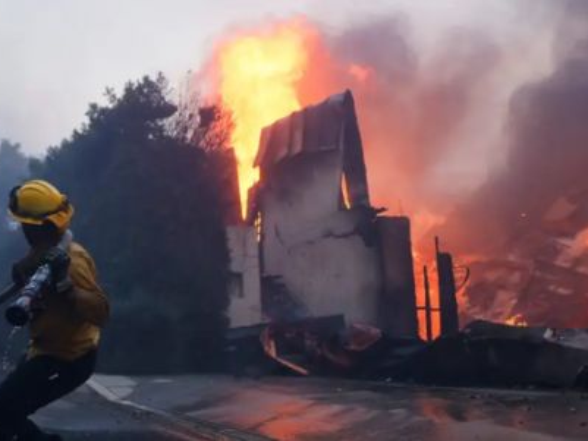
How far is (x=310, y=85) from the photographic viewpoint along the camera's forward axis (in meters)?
25.7

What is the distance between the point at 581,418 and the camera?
7.61m

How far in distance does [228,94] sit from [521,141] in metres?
12.4

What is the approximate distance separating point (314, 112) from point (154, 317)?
6509 millimetres

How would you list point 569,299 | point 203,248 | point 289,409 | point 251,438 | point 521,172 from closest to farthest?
1. point 251,438
2. point 289,409
3. point 203,248
4. point 569,299
5. point 521,172

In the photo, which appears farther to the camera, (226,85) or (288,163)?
(226,85)

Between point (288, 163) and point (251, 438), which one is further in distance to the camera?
point (288, 163)

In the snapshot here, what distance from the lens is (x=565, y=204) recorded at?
89.9ft

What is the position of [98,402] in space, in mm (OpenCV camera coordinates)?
(-2575, 2409, 10308)

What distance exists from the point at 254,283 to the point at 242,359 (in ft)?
13.5

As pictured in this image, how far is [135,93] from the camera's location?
21612 millimetres

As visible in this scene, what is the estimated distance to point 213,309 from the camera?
17.3 metres

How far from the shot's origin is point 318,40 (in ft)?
91.2

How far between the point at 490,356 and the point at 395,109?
20282mm

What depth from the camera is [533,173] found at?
29246 mm

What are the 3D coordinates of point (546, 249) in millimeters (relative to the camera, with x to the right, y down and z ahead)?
(7491, 877, 24700)

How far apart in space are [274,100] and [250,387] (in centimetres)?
1340

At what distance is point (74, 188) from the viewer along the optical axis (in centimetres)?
2316

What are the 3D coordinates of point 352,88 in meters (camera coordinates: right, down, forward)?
(2.08, -4.75, 28.96)

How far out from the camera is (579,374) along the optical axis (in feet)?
32.6

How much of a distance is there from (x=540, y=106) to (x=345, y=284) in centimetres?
1480

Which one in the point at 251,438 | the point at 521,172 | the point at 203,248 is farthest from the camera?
the point at 521,172

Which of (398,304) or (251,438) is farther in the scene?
(398,304)
